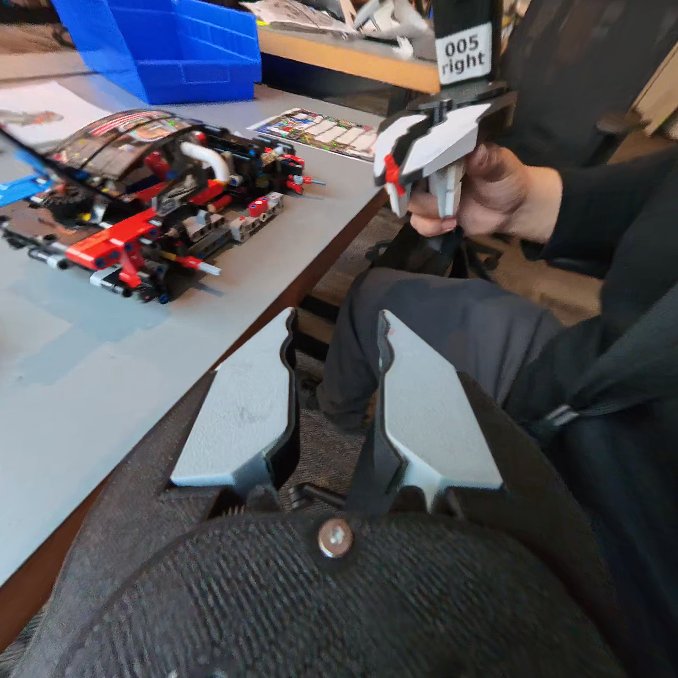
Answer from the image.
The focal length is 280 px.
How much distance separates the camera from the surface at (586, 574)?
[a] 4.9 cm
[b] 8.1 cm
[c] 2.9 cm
a
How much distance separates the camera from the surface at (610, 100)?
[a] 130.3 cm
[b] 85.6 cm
b
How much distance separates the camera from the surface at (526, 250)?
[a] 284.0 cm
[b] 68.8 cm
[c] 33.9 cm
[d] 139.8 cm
c
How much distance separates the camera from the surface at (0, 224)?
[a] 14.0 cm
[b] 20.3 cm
a
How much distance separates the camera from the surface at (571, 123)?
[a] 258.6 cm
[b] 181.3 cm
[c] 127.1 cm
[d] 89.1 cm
d
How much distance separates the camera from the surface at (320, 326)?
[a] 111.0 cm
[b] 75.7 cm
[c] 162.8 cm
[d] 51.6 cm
a
